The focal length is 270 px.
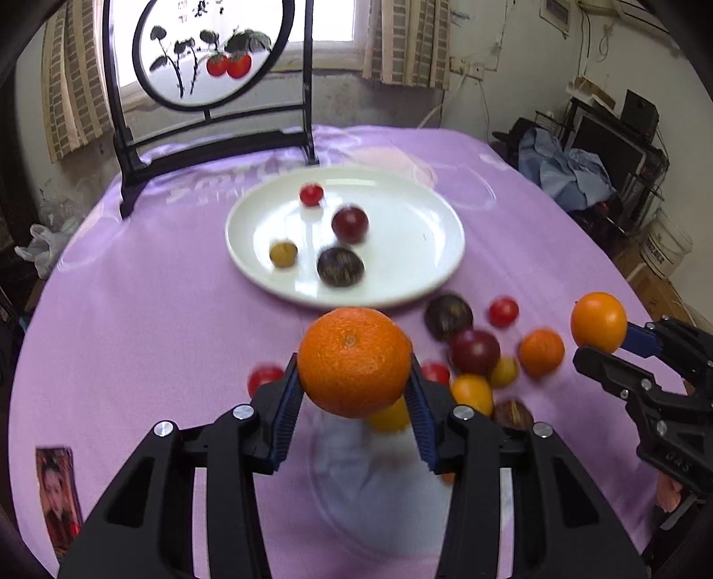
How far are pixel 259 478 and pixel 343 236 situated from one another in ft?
0.754

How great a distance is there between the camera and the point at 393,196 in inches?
13.84

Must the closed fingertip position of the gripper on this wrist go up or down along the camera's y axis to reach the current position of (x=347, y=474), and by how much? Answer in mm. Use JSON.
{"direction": "down", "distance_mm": 85}

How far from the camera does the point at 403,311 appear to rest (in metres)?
0.242

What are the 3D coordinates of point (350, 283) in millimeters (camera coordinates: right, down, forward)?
(-1, -9, 238)

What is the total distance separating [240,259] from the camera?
0.226m

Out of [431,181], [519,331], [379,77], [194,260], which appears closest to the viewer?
[519,331]

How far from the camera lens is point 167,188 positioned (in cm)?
38.1

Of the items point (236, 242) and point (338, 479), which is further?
point (236, 242)

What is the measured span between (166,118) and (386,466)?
47.92 inches

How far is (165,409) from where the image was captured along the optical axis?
0.164 metres

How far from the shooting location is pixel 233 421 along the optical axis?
7.3 cm

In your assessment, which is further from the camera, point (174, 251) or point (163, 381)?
point (174, 251)

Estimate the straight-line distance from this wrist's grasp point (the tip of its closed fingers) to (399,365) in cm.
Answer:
3.9

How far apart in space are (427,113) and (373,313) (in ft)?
4.019

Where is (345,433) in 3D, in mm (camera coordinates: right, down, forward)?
(-5, 97, 172)

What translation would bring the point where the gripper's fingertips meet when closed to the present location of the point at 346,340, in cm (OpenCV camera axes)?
(-0.2, -1.8, -3.4)

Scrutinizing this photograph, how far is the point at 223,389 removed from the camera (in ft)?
0.604

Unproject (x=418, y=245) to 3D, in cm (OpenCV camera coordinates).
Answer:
(7.3, -5.3, 29.6)

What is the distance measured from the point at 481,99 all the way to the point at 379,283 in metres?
1.281

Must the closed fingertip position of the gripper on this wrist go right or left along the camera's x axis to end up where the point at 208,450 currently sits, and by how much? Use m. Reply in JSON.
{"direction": "left", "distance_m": 0.039}

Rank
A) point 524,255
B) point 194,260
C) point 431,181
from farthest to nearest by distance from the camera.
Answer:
point 431,181 > point 524,255 > point 194,260

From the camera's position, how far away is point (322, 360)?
9.4 cm

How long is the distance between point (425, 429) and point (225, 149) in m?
0.495

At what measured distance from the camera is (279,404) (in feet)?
0.276

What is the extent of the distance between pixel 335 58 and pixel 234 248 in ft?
3.187

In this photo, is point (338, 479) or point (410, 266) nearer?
point (338, 479)
